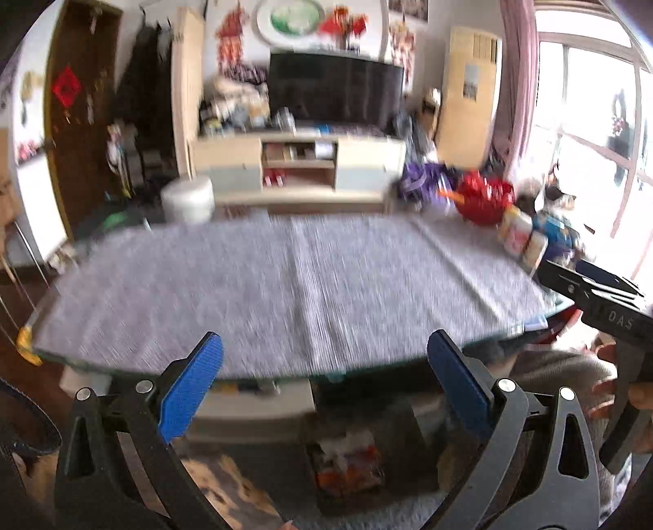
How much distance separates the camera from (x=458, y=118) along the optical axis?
5.150 feet

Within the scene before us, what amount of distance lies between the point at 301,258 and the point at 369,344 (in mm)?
208

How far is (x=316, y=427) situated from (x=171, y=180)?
207.7 centimetres

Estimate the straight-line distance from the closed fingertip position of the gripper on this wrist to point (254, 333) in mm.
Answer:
202

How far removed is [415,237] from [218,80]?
1812 mm

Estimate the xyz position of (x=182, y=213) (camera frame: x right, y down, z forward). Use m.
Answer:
(-0.766, -0.259, 1.155)

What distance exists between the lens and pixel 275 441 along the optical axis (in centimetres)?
33.5

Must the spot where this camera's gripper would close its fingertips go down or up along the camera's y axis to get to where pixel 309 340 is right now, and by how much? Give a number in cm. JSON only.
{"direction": "down", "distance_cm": 6.2}

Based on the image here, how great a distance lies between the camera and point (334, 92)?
5.335ft

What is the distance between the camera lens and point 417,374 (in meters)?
0.450

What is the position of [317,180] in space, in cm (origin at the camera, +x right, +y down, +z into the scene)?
(-7.0, -59.7, 177.6)

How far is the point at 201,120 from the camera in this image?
146.7cm

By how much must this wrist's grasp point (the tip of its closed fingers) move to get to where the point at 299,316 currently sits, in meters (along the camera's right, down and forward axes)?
(-0.037, 0.039, 0.203)

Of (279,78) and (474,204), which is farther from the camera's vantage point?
(279,78)

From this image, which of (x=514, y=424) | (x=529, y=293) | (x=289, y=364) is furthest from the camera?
(x=529, y=293)

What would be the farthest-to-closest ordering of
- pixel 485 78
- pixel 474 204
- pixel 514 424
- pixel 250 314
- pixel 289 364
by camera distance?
pixel 485 78, pixel 474 204, pixel 250 314, pixel 289 364, pixel 514 424

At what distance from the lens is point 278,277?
39.9cm

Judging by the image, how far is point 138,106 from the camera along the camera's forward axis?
1.275 meters

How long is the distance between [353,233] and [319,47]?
1903mm

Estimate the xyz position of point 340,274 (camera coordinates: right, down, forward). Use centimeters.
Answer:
(2.1, 2.1, 41.7)

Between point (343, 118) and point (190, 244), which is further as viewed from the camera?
point (343, 118)

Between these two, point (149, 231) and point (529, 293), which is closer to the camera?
point (529, 293)

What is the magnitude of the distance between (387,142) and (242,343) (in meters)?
1.630

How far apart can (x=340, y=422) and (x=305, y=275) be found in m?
0.250

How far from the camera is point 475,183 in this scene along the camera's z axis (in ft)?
2.118

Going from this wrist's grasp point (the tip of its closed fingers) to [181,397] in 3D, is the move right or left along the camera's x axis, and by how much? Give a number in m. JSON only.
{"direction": "left", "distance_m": 0.052}

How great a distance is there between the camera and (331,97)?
1.648 metres
